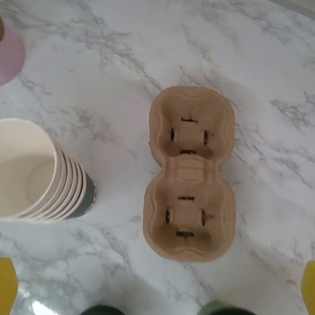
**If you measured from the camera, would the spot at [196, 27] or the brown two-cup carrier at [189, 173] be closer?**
The brown two-cup carrier at [189, 173]

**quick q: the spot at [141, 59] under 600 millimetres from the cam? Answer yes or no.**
Yes

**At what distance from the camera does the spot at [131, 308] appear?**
388 millimetres

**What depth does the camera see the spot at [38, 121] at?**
465 millimetres

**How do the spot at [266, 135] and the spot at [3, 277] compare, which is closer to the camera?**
The spot at [3, 277]

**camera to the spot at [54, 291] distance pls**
399 millimetres

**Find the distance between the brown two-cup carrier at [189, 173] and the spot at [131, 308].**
202 millimetres

